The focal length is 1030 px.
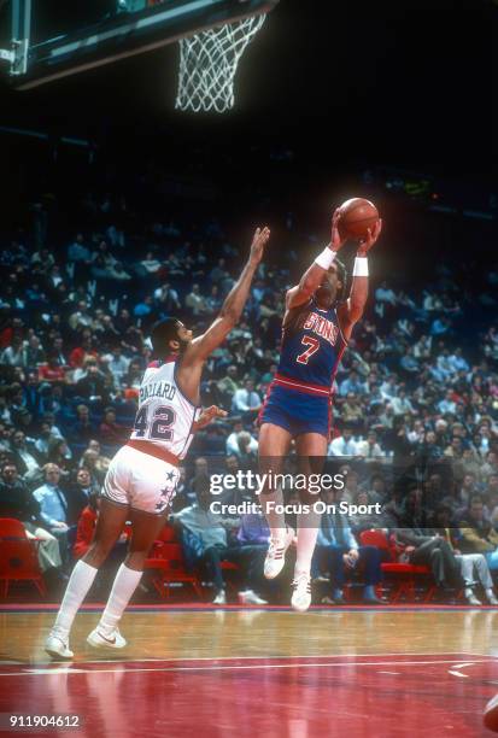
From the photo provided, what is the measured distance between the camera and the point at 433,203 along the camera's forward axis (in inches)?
1100

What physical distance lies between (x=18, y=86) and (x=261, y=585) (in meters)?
6.81

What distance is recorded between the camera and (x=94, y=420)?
1462 centimetres

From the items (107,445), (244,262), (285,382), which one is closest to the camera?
(285,382)

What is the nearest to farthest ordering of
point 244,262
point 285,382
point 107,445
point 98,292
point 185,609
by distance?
point 285,382 → point 185,609 → point 107,445 → point 98,292 → point 244,262

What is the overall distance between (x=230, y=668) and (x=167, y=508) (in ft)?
3.70

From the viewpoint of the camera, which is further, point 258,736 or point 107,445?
point 107,445

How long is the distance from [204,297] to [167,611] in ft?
31.2

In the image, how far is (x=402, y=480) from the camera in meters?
14.3

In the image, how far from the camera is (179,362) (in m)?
6.98

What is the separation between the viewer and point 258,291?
2050 centimetres

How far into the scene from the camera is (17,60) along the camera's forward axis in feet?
27.0

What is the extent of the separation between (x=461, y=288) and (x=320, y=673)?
64.6 ft

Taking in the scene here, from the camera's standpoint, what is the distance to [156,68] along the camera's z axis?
71.9 feet

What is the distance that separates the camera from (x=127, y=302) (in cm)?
1888

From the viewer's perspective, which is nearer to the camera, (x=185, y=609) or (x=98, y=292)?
(x=185, y=609)

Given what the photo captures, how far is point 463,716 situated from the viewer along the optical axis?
506 centimetres

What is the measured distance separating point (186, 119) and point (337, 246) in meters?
17.4

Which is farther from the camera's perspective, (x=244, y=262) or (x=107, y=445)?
(x=244, y=262)

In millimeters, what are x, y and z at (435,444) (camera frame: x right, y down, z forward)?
(3011, 1214, 16531)

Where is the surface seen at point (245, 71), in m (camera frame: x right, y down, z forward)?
(-0.08, -6.70, 23.14)

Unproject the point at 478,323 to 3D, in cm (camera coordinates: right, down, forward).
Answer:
(537, -106, 2406)

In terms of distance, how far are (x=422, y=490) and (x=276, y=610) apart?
3547mm
